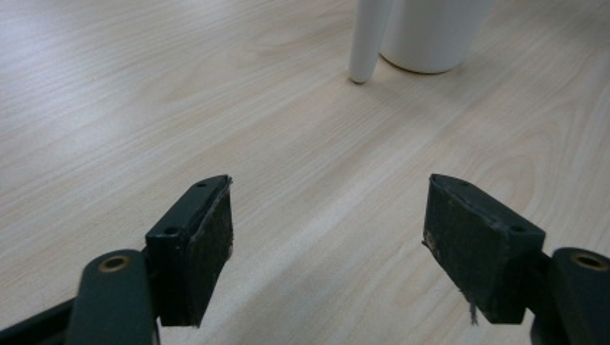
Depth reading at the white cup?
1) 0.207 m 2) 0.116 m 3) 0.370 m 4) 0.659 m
1
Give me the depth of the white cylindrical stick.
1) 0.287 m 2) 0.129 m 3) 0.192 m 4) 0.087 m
3
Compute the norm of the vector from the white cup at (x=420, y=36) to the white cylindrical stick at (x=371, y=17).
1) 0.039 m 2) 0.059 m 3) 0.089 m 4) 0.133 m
1
